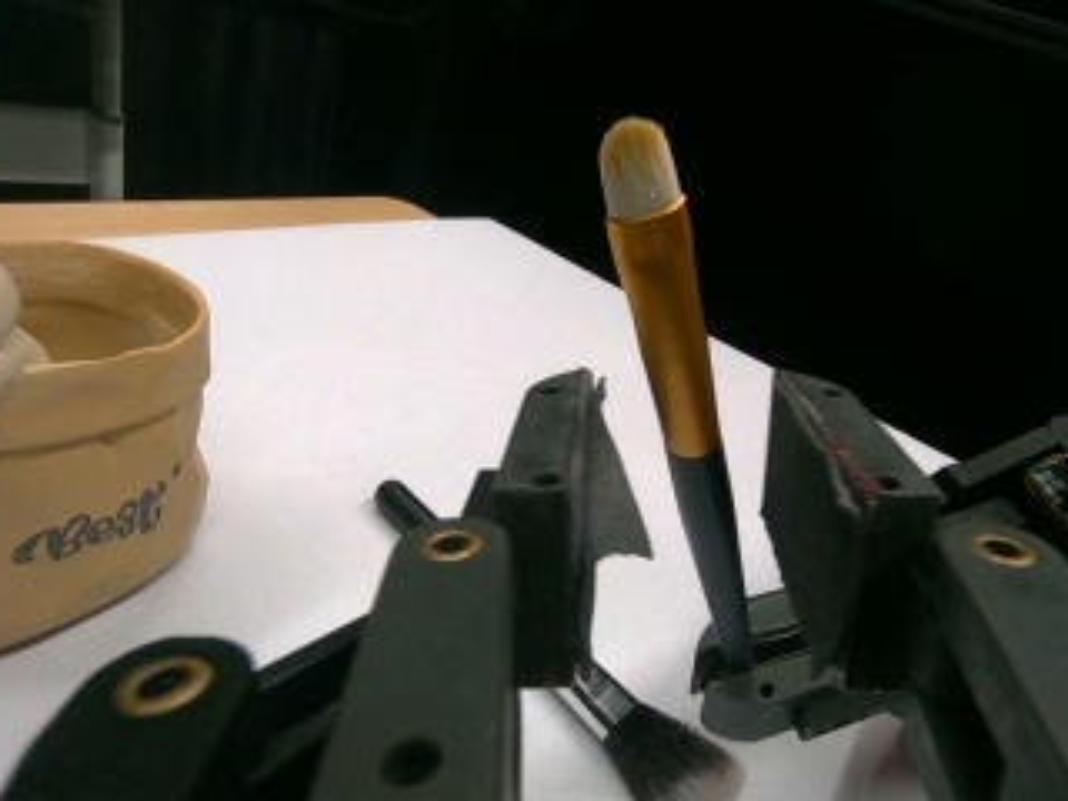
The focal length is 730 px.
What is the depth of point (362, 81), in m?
1.352
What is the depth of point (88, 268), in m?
0.197
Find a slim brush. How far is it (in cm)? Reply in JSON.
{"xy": [649, 208], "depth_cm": 6.9}
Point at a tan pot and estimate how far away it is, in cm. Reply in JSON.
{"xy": [51, 475], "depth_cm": 15.8}
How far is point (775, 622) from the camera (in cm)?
15.8
